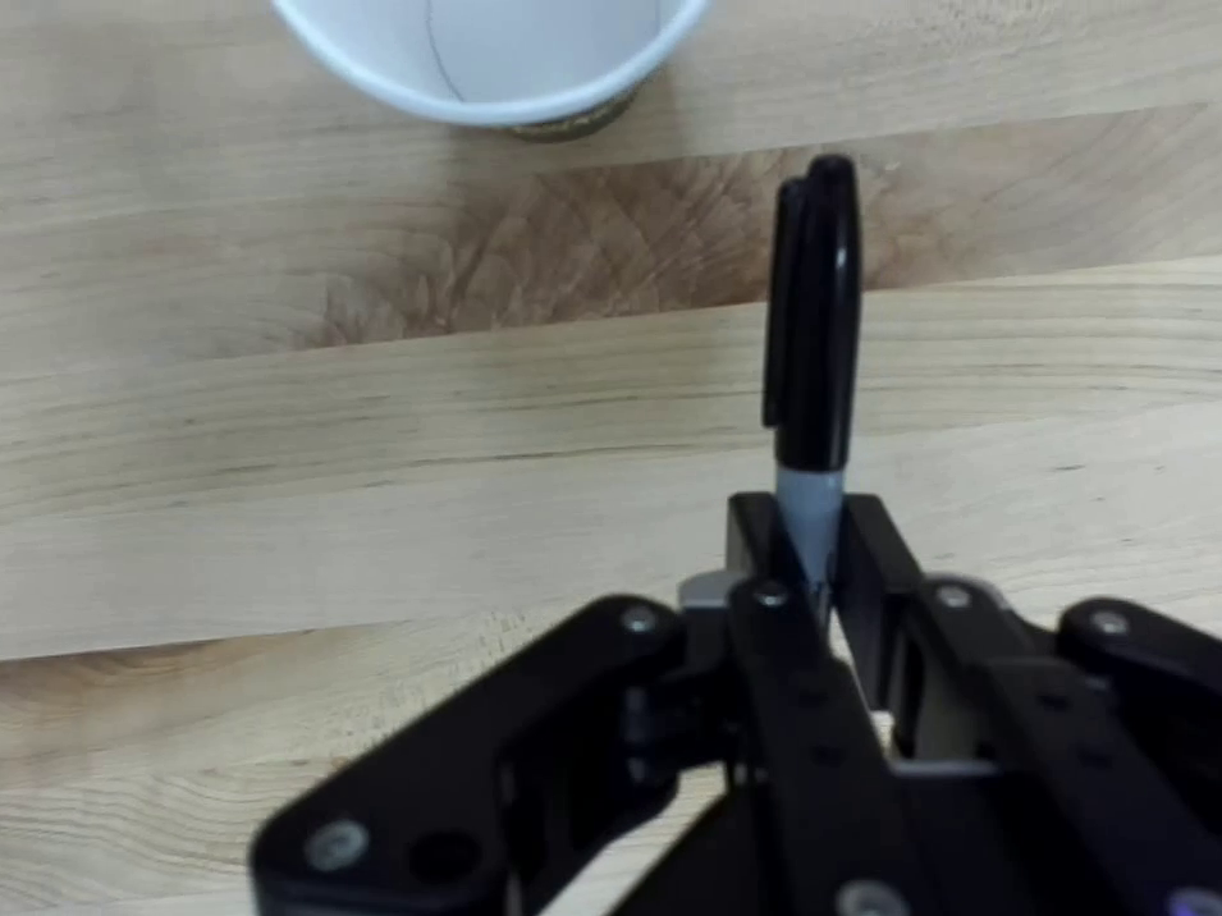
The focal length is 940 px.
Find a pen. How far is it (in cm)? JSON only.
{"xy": [814, 311], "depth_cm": 14.8}
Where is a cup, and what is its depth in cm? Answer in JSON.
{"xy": [523, 65], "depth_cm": 25.2}
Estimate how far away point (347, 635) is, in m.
0.288
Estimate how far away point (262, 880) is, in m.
0.077
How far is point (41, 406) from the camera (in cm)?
27.5
